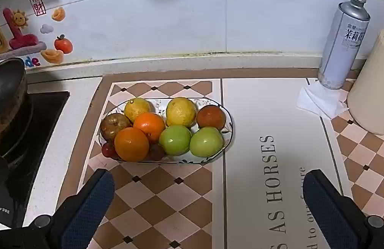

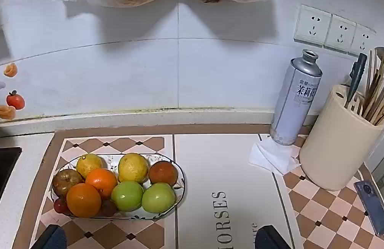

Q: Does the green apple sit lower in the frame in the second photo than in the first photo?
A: yes
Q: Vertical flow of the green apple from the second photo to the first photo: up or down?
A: up
